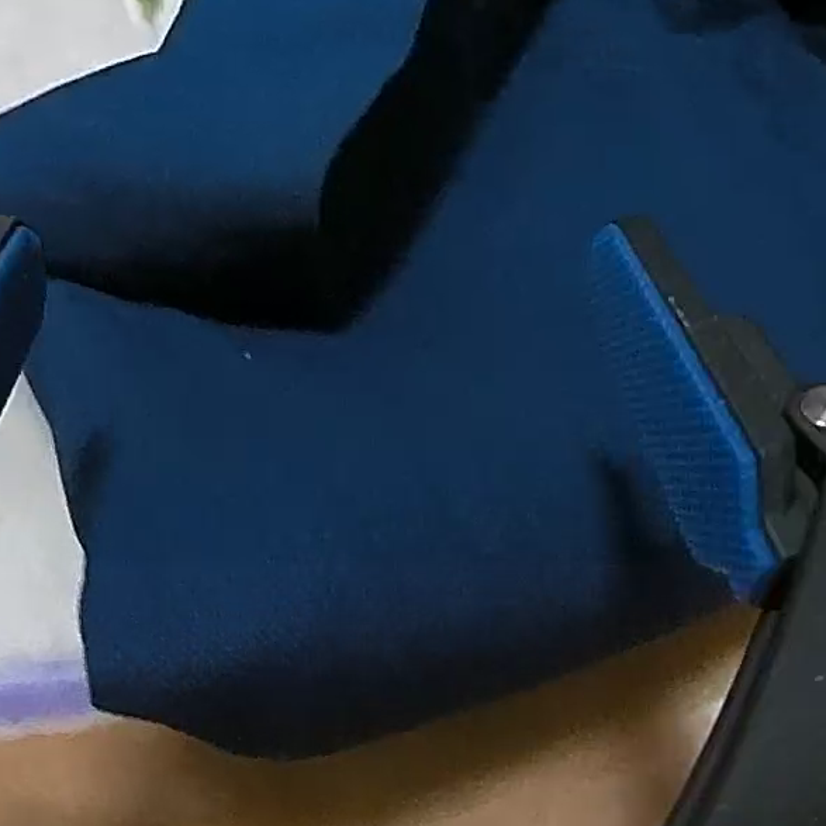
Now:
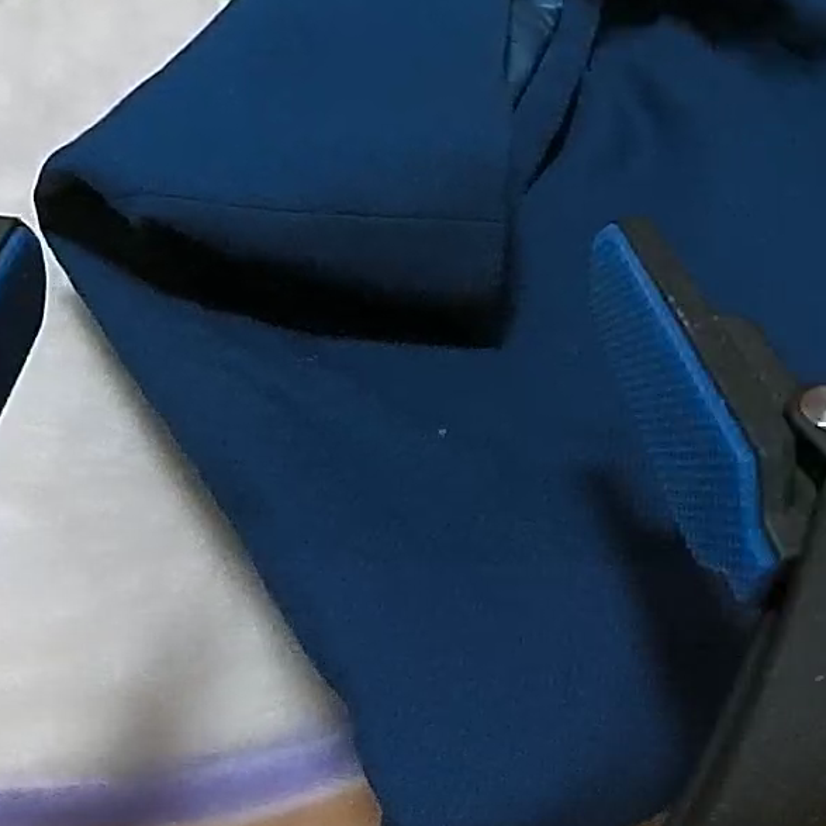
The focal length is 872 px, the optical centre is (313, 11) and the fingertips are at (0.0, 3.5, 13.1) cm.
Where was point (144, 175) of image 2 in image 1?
[63, 153]
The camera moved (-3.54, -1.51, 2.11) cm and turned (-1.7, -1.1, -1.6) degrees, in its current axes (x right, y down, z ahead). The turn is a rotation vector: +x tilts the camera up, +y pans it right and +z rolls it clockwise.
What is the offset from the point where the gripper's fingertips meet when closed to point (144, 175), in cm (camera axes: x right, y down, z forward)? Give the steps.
Match in image 1: (63, 153)
Lens distortion: too large to triangulate
Depth by eye ≈ 21.1 cm
Right of the camera ≈ -4.2 cm
Down from the camera ≈ 4.1 cm
Offset = (right, down, depth) − fingertips = (-4.2, 4.1, 21.1) − (0.0, 3.5, 13.1) = (-4.2, 0.6, 8.0) cm
If I closed now, would that point be between the fingertips? no
